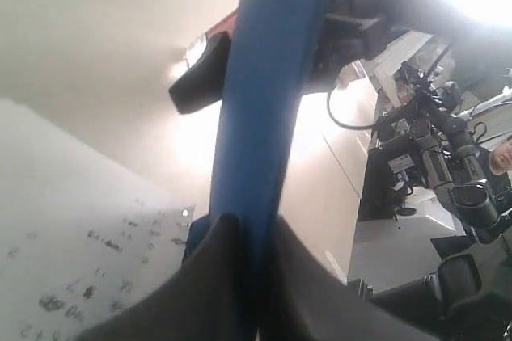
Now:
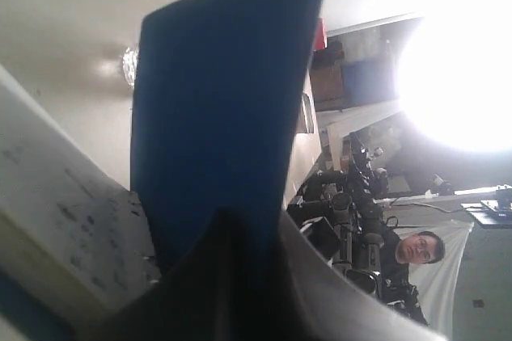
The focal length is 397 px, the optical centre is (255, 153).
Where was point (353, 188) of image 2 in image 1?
[427, 112]
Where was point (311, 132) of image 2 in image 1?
[364, 76]
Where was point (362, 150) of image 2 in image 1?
[421, 75]
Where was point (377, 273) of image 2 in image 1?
[483, 181]
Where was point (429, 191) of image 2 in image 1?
[506, 88]
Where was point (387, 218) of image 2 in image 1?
[474, 127]
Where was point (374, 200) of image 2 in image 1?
[454, 115]
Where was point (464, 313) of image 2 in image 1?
out of view
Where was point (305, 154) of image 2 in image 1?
[363, 101]
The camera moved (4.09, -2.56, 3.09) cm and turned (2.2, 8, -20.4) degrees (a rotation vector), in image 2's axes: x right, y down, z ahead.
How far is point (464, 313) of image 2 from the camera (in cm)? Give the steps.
Match in image 1: out of view, so can't triangulate
Depth by eye: about 332.1 cm
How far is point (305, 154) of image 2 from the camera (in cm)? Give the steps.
Match in image 1: (363, 101)
Lens distortion: small
Without the rotation = (363, 101) rotated by (-2.2, -8, 20.4) degrees = (314, 147)
Disparity in x = 314 - 305 = 9 px, too small to triangulate
Depth by eye: about 147.6 cm
